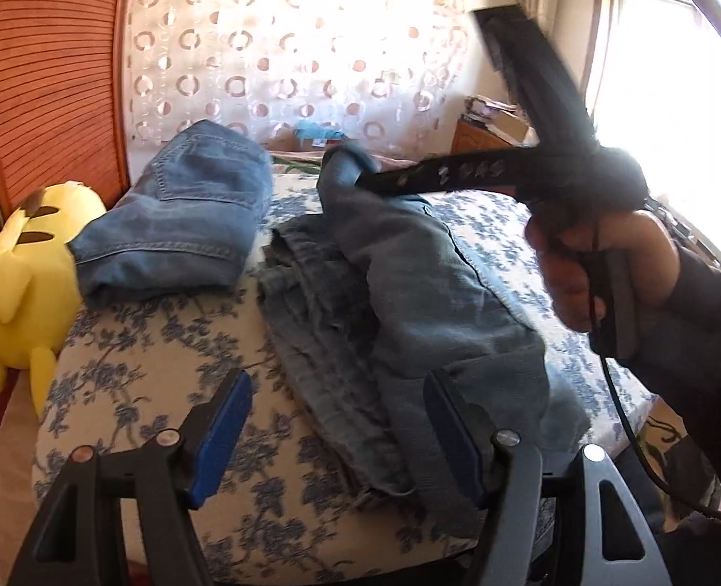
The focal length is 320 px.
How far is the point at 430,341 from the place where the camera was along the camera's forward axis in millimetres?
153

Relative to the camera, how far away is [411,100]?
188.5 centimetres

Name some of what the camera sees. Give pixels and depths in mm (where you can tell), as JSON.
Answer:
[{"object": "yellow plush toy", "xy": [26, 284]}, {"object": "bed", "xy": [145, 357], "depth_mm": 186}, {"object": "jeans", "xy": [409, 300], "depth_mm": 167}]

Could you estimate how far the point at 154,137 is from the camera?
1581 mm

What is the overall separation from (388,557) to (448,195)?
1.703 ft

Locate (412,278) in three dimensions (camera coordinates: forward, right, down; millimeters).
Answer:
(170, 28, -8)

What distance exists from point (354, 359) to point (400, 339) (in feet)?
0.168

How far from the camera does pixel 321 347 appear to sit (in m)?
0.207

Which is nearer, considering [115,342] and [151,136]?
[115,342]

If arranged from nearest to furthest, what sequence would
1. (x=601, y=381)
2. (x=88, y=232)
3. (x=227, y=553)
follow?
(x=227, y=553) → (x=88, y=232) → (x=601, y=381)

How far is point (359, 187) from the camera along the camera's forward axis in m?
0.200

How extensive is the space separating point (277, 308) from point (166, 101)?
2.080 meters

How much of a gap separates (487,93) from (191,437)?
8.729ft

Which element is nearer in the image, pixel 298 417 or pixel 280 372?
pixel 298 417

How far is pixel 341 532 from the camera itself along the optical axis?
0.134 metres

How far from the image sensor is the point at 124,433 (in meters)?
0.142

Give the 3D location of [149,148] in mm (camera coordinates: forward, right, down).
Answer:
(1618, -1389, -973)

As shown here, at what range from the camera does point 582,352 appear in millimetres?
278
